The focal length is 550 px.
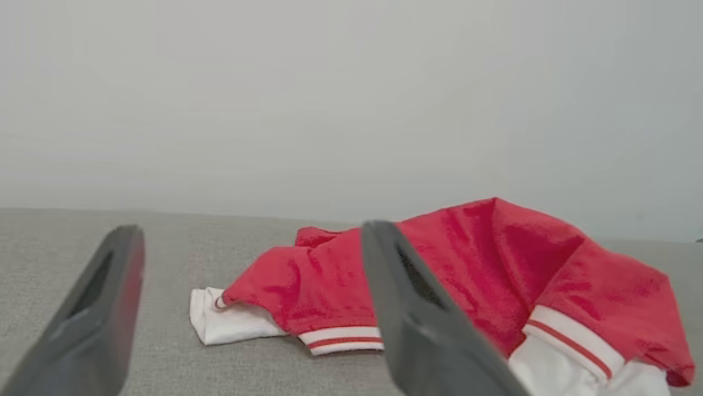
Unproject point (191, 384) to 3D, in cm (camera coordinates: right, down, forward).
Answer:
(-9.3, 10.9, 31.6)

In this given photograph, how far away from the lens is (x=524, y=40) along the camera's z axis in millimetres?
660

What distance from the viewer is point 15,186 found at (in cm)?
58.8

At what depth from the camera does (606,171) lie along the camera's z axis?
774mm

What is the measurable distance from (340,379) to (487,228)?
0.140 m

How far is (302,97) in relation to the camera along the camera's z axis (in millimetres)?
625

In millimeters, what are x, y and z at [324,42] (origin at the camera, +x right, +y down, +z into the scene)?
(-30, -173, 602)

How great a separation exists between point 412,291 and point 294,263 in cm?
27.5

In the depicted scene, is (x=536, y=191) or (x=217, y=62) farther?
(x=536, y=191)

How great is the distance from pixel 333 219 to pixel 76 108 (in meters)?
0.339

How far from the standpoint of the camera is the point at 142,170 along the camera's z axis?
61.7 centimetres

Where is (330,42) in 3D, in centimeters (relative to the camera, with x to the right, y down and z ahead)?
(-2.3, -17.3, 60.4)

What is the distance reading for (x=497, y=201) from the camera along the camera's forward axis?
38.9 centimetres

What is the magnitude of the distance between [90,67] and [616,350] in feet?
1.735

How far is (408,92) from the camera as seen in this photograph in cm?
65.6

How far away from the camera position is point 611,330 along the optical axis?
31.6 centimetres

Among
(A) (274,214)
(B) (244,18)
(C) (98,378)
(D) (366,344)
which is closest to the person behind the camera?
(C) (98,378)

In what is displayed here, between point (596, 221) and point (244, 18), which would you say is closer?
point (244, 18)

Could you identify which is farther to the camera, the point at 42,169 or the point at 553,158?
the point at 553,158

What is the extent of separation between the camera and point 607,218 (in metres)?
0.811

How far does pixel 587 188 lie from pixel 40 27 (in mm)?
704

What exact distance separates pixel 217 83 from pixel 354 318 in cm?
34.8

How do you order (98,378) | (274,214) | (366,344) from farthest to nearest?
(274,214) > (366,344) > (98,378)
